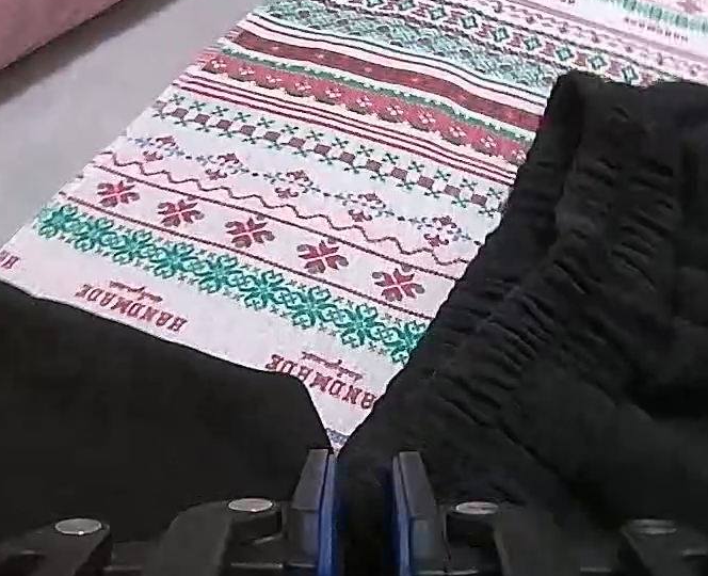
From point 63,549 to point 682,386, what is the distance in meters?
0.182

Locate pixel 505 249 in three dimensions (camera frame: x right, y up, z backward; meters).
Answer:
(0.051, 0.013, -0.262)

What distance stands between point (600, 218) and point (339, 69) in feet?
0.516

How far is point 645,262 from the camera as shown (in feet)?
0.798

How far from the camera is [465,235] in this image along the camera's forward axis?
0.939 feet

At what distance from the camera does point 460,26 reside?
1.279 feet

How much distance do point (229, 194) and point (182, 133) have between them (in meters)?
0.044

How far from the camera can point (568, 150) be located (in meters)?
0.297

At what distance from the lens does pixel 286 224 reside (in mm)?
284

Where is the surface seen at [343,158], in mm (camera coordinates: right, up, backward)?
(-4, 52, -312)

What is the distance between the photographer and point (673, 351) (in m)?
0.221

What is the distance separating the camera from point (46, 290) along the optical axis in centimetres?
25.4

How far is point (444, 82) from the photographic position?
0.355 m

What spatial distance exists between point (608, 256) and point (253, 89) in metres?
0.178

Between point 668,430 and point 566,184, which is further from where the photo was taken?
point 566,184

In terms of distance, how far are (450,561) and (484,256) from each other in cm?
16.9

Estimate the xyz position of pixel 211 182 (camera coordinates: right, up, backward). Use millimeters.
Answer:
(-55, 40, -297)

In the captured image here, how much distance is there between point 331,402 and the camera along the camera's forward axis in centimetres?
23.5

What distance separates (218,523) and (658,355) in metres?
0.161
